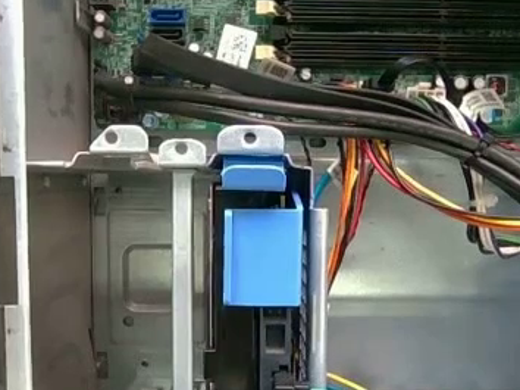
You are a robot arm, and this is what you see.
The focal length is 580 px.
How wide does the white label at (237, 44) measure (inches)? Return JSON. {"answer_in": 0.5}
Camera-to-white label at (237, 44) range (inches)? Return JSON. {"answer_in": 8.7}
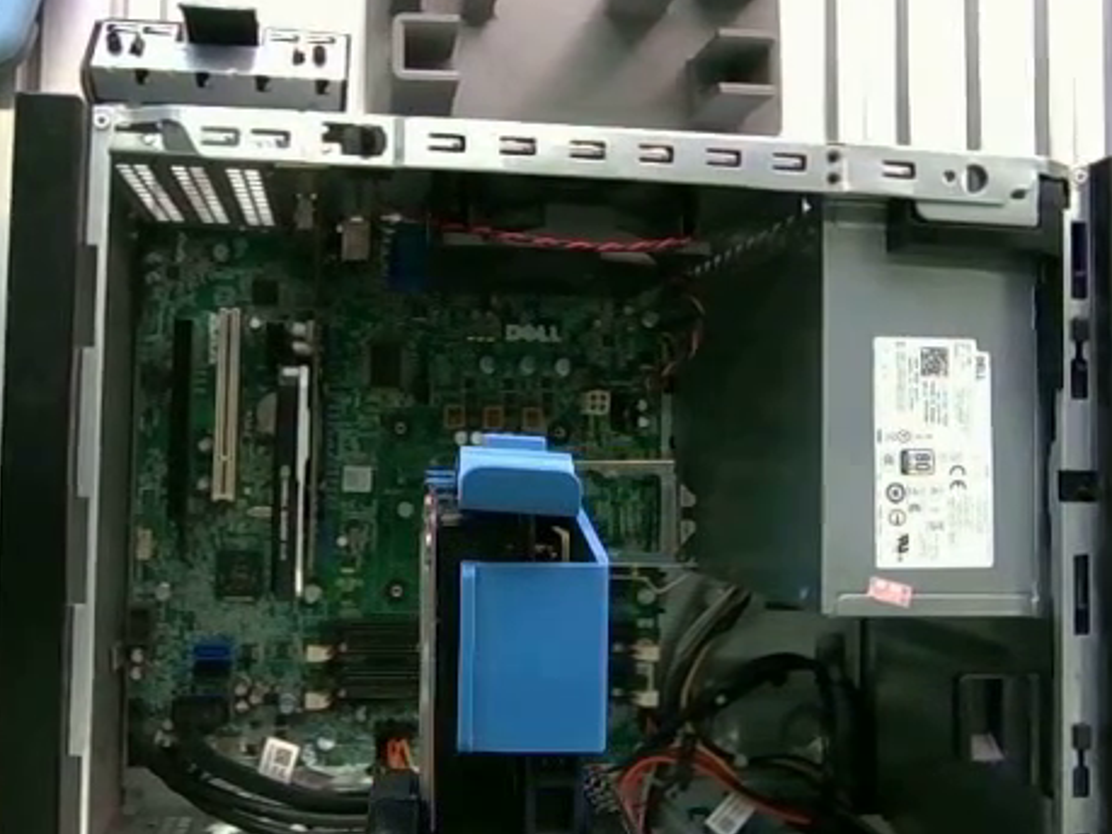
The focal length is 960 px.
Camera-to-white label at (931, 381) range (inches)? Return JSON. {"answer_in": 12.7}
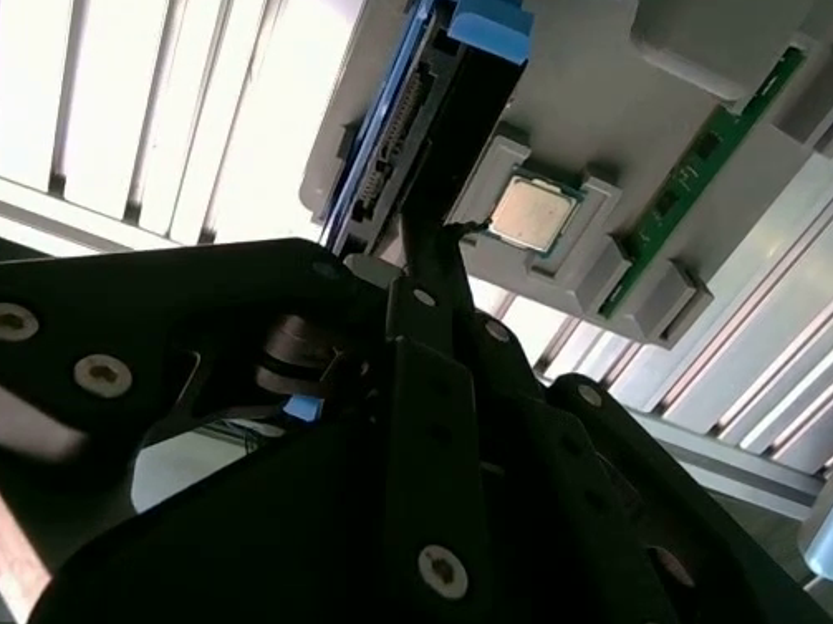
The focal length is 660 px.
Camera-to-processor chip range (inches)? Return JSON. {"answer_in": 11.8}
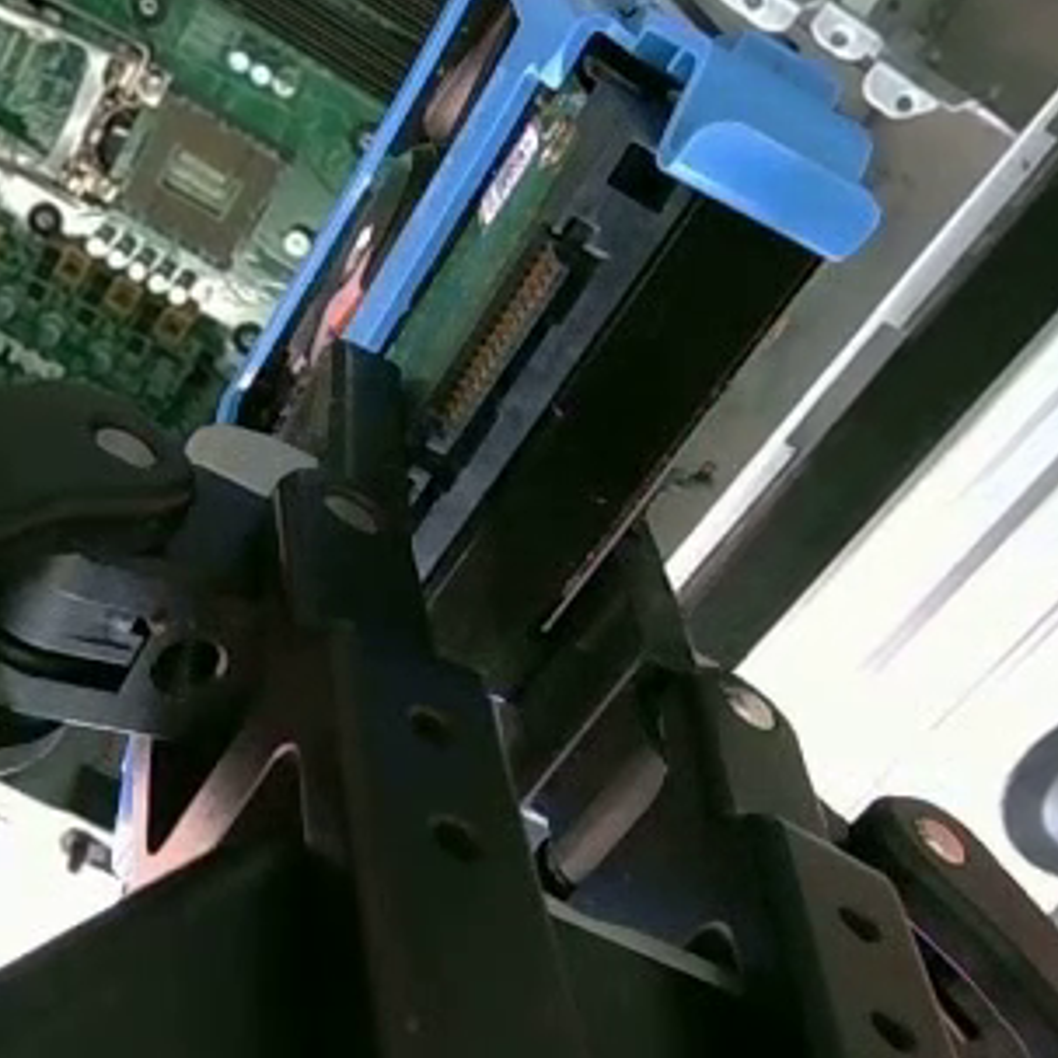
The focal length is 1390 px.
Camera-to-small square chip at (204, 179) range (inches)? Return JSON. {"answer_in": 16.7}
